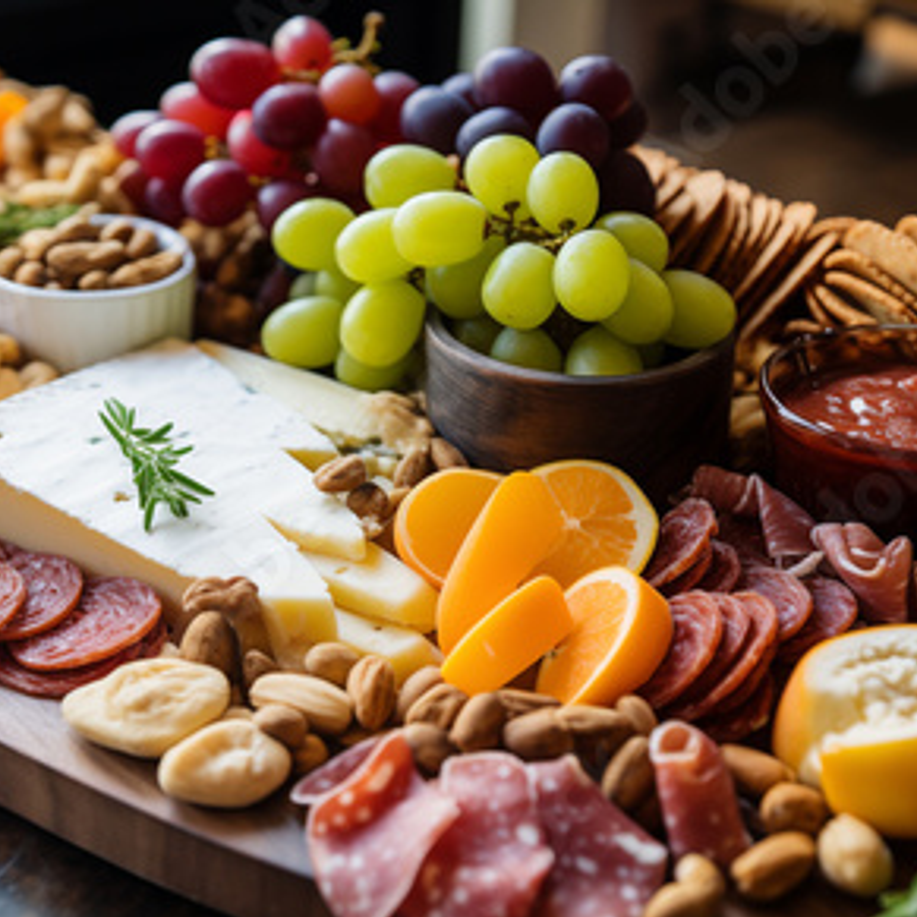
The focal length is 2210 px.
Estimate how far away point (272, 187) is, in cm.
77.0
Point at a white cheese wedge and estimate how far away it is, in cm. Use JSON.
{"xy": [96, 493], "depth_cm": 66.4}
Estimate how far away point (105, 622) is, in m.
0.631
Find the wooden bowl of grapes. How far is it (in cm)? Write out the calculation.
Pixel: (584, 411)
Endpoints: (426, 395), (729, 423)
Size in pixels = sqrt((729 - 426)^2 + (423 - 395)^2) = 304 px
True size: about 9.2 cm
Distance from the camera = focal length * true size / size in pixels = 2210 * 9.2 / 304 = 66.9 cm
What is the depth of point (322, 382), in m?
0.735
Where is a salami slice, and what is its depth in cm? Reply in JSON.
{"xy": [584, 902], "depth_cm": 54.0}
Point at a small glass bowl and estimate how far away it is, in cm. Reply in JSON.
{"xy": [909, 477], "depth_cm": 63.4}
